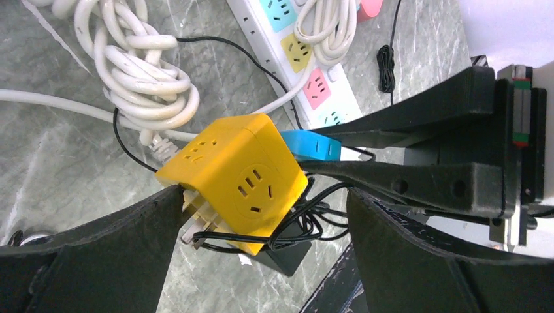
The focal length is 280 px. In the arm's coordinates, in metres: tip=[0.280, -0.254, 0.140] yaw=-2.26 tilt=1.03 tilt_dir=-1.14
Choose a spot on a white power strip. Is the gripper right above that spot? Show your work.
White power strip: pixel (328, 107)
Spot straight below the gripper: (257, 189)
Error right in the picture ≈ 0.142 m
Error up in the picture ≈ 0.072 m
Picture right, in the arm's axes = (cos(yaw), sin(yaw)) = (cos(-2.26), sin(-2.26)) = (-0.636, -0.772)
Picture up, in the arm's axes = (-sin(yaw), cos(yaw)) = (0.772, -0.636)
Move = error right × picture right + error up × picture up = 0.142 × (-0.636, -0.772) + 0.072 × (0.772, -0.636) = (-0.035, -0.155) m
New position = tip + move = (0.280, -0.254) + (-0.035, -0.155) = (0.245, -0.409) m
Distance to move = √((-0.035)² + (-0.155)²) = 0.159 m
Lined up (within 0.02 m)? 0.159 ≥ 0.02, so no
